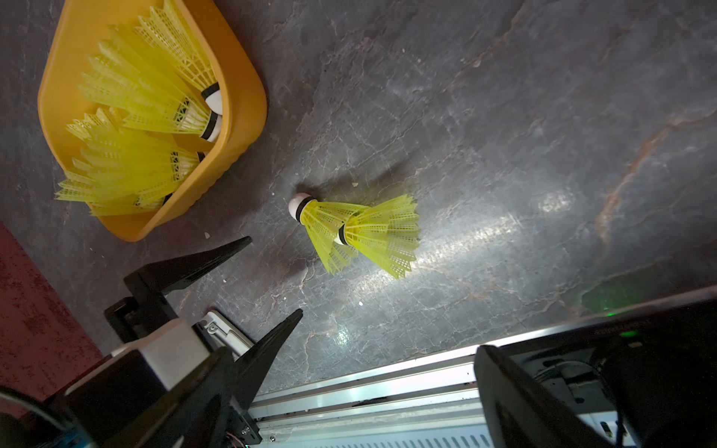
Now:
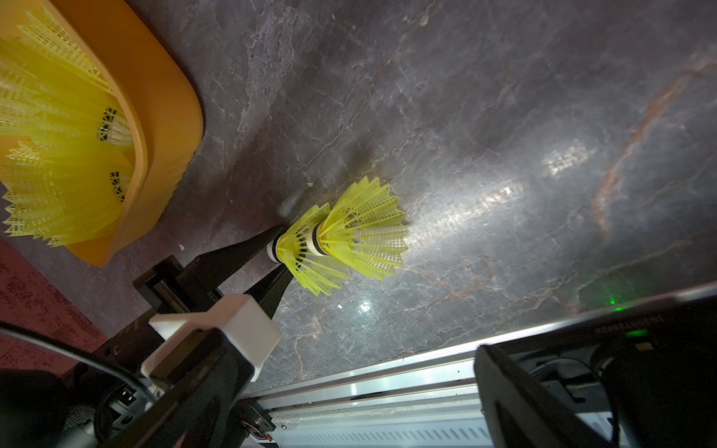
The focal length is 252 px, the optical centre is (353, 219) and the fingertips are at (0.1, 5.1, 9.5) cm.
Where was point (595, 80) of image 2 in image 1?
[603, 123]
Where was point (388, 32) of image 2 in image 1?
[447, 68]
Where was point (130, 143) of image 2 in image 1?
[198, 127]
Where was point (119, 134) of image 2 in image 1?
[192, 118]
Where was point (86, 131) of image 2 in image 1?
[169, 110]
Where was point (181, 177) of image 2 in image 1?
[229, 166]
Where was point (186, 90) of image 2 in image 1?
[261, 90]
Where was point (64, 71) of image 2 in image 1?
[162, 58]
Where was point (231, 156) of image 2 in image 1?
[283, 153]
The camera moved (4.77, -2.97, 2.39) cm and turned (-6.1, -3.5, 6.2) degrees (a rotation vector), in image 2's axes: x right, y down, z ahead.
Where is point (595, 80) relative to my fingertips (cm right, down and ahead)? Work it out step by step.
In image 1: (603, 123)
Lens distortion: small
With the camera's turn undone = (603, 123) rotated by (6.1, 3.5, -6.2) degrees = (636, 52)
Parallax in x = 636 - 595 = 41 px
Pixels from centre = 636 - 353 = 283 px
Depth = (focal length · move right - pixels from centre · move ahead) / parallax = (252 · 4.77 - 283 · 2.39) / 41 = (1202.04 - 676.37) / 41 = 525.67 / 41 = 12.8 cm
Right of the camera ≈ 12.4 cm
Down from the camera ≈ -6.6 cm
From the fingertips = (right, down, depth) - fingertips = (12.4, -6.6, 12.8) - (0.1, 5.1, 9.5) = (12.3, -11.7, 3.3) cm
Between the fingers? no
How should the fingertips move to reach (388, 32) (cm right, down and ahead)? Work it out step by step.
In image 1: (447, 68)
Lens distortion: small
With the camera's turn undone = (447, 68) rotated by (6.1, 3.5, -6.2) degrees = (453, 13)
Parallax in x = 453 - 388 = 65 px
Pixels from centre = 453 - 353 = 100 px
Depth = (focal length · move right - pixels from centre · move ahead) / parallax = (252 · 4.77 - 100 · 2.39) / 65 = (1202.04 - 239) / 65 = 963.04 / 65 = 14.8 cm
Right of the camera ≈ 2.1 cm
Down from the camera ≈ -10.3 cm
From the fingertips = (right, down, depth) - fingertips = (2.1, -10.3, 14.8) - (0.1, 5.1, 9.5) = (2.0, -15.4, 5.3) cm
Between the fingers? no
